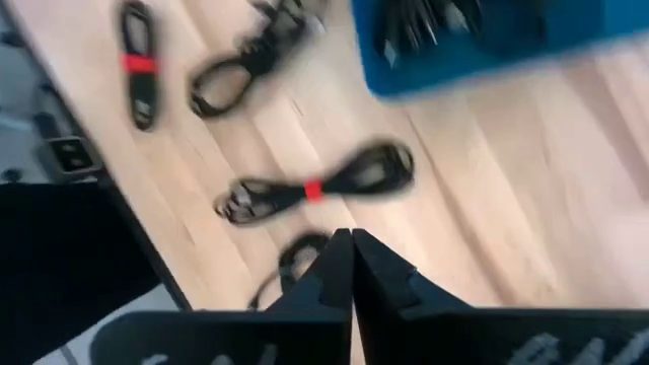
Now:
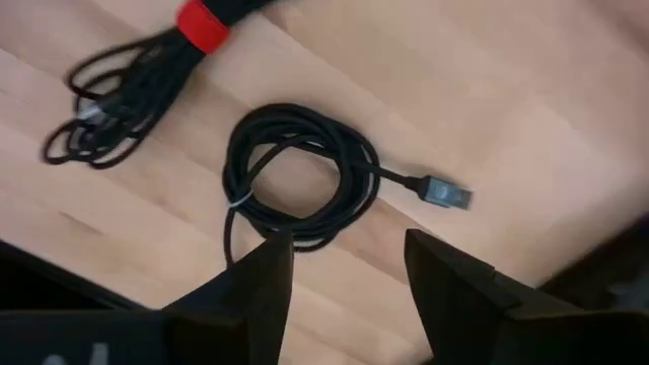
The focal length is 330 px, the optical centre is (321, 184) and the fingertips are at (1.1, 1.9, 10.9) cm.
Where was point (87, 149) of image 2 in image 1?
[230, 212]
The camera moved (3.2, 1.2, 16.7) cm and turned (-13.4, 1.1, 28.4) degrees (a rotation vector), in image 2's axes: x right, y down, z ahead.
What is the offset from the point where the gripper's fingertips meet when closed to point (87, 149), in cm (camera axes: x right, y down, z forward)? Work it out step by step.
In image 1: (230, 212)
Lens distortion: small
Corrected for the turn = (230, 212) rotated by (13.4, -1.1, -28.4) degrees = (230, 179)
Shift in x = 230 - 87 = 143 px
Pixels from centre = 230 - 321 = -91 px
Depth = (focal length * move right - pixels from centre * move ahead) / shift = (330 * 3.2 - (-91) * 16.7) / 143 = (1056 - (-1519.7)) / 143 = 2575.7 / 143 = 18.0 cm
Right of the camera = (x - centre x) * depth / focal length = (87 - 321) * 18.0 / 330 = -12.8 cm
Down from the camera = (y - centre y) * depth / focal length = (149 - 184) * 18.0 / 330 = -1.9 cm
Offset = (right, down, depth) - fingertips = (-12.8, -1.9, 18.0) - (1.1, 1.9, 10.9) = (-13.9, -3.8, 7.1) cm
Between the fingers? no
